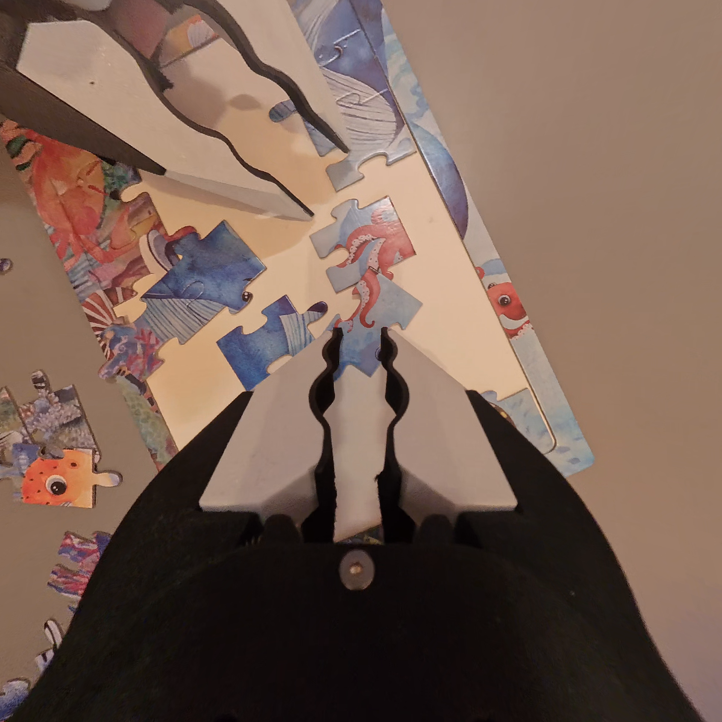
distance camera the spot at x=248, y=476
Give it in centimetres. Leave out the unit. 6.8
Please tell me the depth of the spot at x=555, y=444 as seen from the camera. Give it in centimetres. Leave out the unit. 15.7
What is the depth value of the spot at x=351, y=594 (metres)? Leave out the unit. 0.047
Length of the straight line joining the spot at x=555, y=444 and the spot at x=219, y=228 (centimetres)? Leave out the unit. 21.2
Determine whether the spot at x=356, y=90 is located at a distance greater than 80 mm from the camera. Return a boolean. true
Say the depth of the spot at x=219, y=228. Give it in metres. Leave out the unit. 0.164
